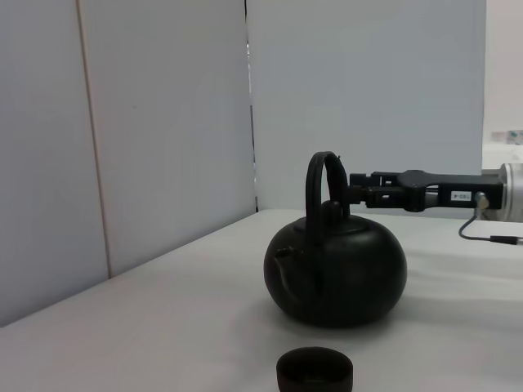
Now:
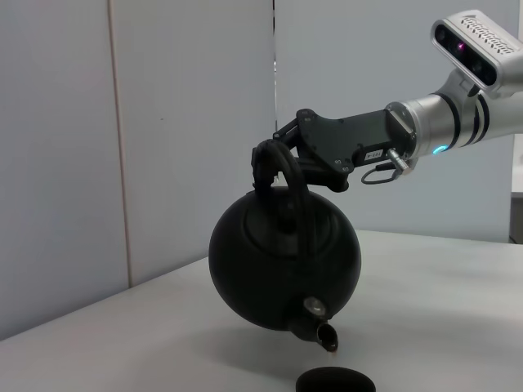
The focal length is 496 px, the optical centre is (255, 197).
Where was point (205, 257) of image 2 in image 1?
[184, 245]
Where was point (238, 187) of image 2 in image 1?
[215, 173]
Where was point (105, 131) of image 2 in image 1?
[78, 121]
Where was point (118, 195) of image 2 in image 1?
[93, 186]
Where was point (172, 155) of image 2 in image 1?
[147, 144]
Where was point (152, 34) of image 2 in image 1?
[121, 21]
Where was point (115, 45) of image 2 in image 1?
[84, 33]
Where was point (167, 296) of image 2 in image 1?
[147, 284]
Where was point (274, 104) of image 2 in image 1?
[248, 89]
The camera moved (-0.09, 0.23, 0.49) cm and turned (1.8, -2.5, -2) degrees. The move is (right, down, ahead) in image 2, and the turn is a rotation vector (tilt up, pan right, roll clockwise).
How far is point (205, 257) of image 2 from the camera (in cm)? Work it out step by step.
In image 1: (184, 245)
Lens distortion: small
With the camera's turn undone = (184, 245) rotated by (-1.8, 2.5, 2) degrees = (204, 258)
Parallax in x = 204 - 205 = -1 px, too small to triangulate
Depth by eye ≈ 76.2 cm
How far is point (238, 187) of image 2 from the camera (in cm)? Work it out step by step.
In image 1: (215, 173)
Lens distortion: small
With the camera's turn undone = (215, 173) rotated by (-1.8, 2.5, 2) degrees = (237, 188)
Parallax in x = 237 - 238 = -1 px, too small to triangulate
Depth by eye ≈ 83.7 cm
